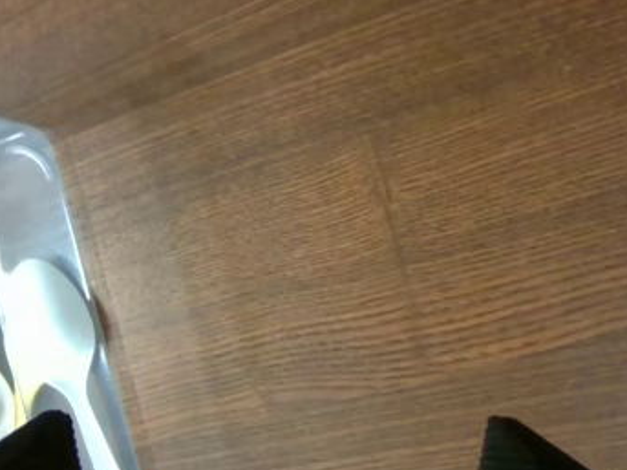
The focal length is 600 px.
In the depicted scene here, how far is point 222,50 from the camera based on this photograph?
0.846 feet

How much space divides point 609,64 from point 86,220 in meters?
0.230

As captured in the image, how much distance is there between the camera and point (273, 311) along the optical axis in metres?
0.256

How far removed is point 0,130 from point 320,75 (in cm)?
16.4

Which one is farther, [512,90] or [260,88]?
[260,88]

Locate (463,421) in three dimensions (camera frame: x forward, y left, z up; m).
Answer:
(0.237, -0.058, -0.073)

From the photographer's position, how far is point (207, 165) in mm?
261

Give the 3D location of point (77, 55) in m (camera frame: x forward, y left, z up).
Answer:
(0.276, 0.113, 0.086)

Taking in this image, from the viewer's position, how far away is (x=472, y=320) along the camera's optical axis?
235 millimetres

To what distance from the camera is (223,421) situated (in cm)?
26.3

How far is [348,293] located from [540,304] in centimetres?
7.3

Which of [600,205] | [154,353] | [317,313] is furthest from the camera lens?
[154,353]

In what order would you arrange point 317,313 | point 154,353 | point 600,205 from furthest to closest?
point 154,353, point 317,313, point 600,205

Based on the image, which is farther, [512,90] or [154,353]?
[154,353]

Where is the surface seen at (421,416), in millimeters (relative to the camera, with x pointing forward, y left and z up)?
(241, -43, -72)

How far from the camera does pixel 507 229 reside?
0.757ft

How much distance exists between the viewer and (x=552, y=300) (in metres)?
0.227

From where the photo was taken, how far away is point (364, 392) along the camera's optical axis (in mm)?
247

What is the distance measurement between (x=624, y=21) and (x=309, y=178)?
0.129 metres

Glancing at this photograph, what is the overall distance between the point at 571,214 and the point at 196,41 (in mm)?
171

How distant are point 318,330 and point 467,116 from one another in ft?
0.343

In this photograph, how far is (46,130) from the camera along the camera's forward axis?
28.2 centimetres

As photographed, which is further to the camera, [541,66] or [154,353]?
[154,353]
